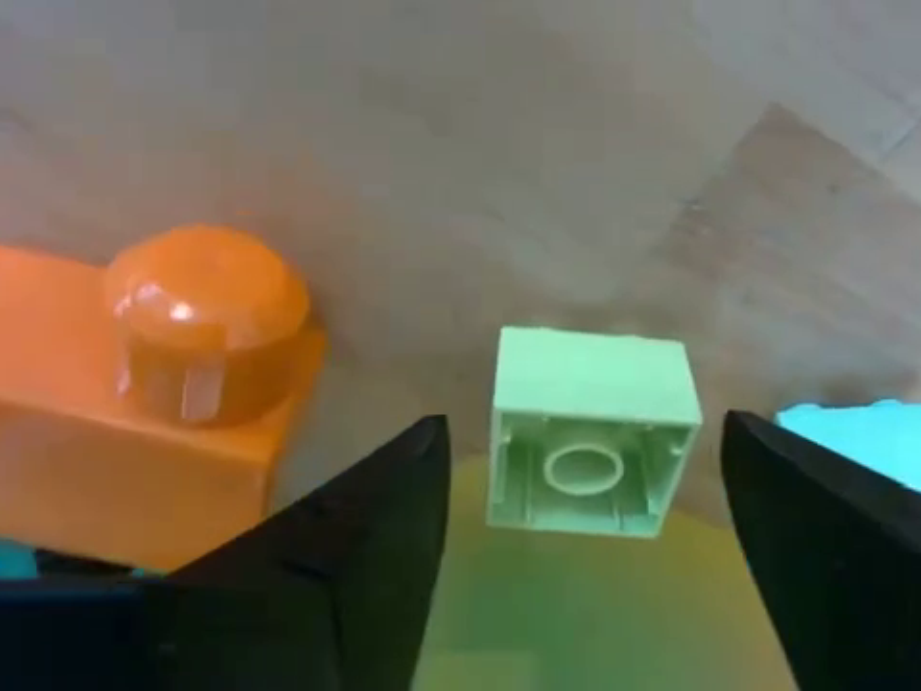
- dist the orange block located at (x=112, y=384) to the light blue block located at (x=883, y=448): 4.9 in.
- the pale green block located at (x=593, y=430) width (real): 1.2 in.
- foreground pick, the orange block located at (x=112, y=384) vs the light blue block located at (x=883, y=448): The orange block.
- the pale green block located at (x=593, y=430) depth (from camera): 4.0 in.
